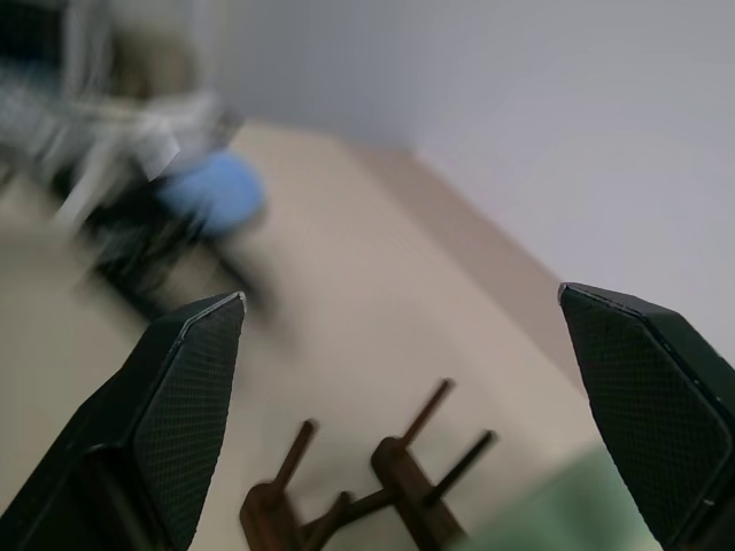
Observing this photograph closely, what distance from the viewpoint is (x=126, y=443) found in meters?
0.057

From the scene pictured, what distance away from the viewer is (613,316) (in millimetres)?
82

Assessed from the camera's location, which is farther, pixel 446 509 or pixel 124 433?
pixel 446 509

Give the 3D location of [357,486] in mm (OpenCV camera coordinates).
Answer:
(-2, 139, 296)

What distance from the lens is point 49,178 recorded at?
0.241 meters

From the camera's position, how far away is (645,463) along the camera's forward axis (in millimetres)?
74

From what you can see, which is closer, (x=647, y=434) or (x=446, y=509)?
(x=647, y=434)

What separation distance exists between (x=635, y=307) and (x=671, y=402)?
1.8cm

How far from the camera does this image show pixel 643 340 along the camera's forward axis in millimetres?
73

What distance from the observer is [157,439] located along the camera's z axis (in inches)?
2.47

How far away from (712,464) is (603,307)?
3.2 centimetres

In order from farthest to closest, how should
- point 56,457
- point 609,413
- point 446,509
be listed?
point 446,509
point 609,413
point 56,457

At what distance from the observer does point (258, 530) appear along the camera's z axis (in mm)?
240

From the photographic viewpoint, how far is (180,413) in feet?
0.229

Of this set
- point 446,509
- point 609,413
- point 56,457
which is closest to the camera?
point 56,457

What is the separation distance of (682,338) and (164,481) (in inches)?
3.19

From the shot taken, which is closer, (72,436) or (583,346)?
(72,436)

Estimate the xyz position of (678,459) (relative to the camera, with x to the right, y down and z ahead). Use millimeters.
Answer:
(47, 27, 66)

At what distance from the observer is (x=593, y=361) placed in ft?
0.296

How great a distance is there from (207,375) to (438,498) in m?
0.247

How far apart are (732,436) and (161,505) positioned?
7.7 centimetres

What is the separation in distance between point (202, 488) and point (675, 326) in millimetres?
84

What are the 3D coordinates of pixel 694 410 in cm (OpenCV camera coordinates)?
(4.6, 1.9, 6.2)
